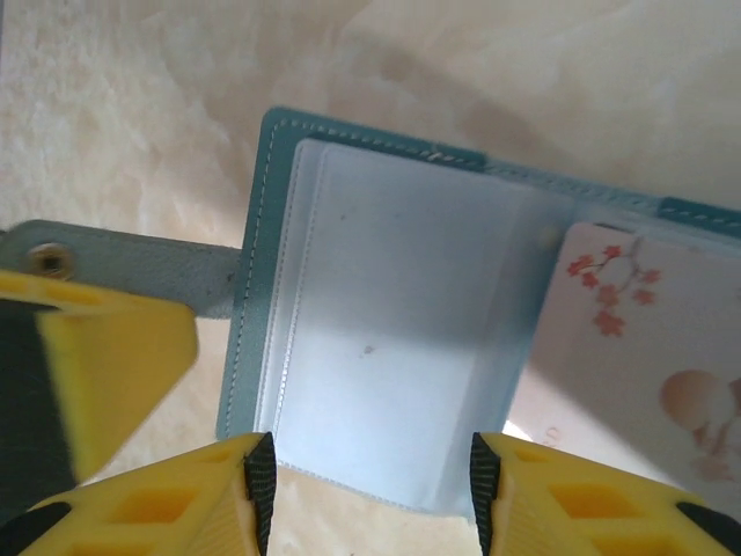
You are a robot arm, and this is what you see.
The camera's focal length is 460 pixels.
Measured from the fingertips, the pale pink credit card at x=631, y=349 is 0.061m away.
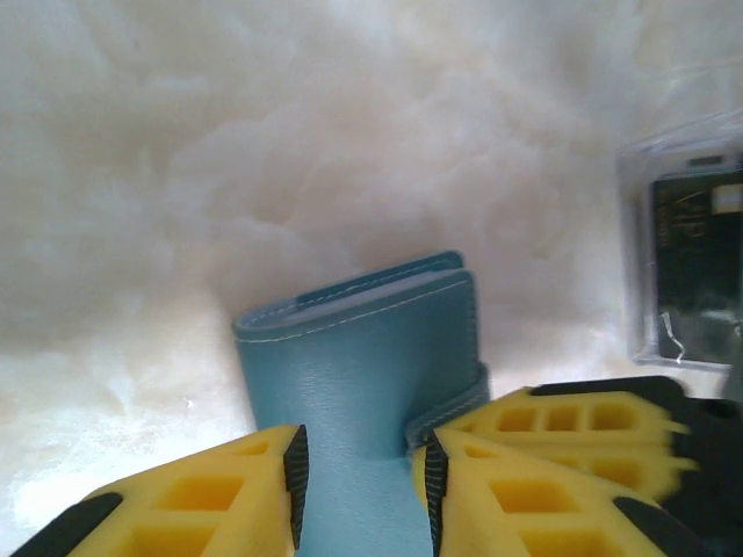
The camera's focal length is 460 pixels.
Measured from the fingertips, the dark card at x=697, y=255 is 0.175m away.
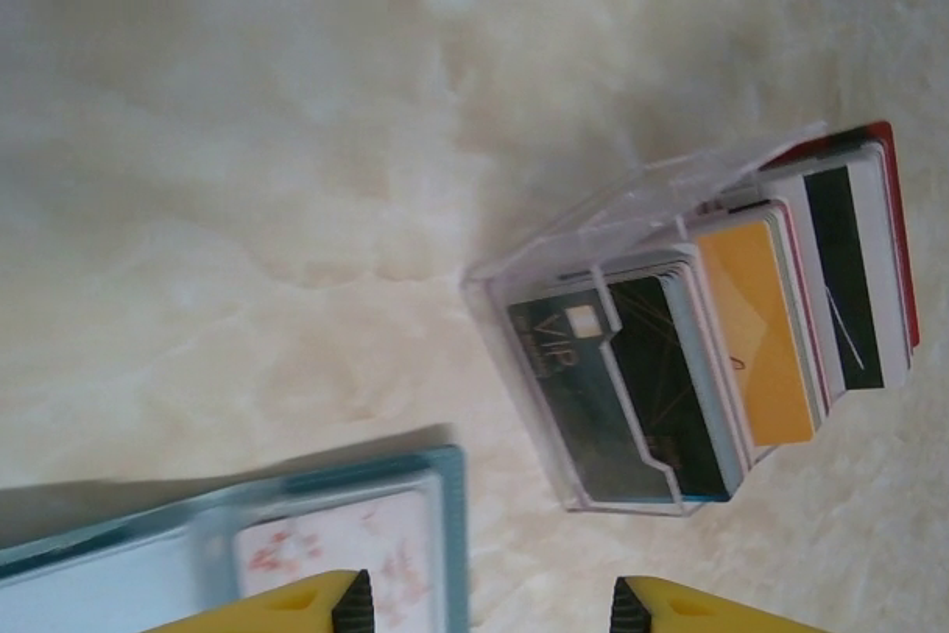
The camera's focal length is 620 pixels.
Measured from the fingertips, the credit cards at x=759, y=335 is 0.147m away.
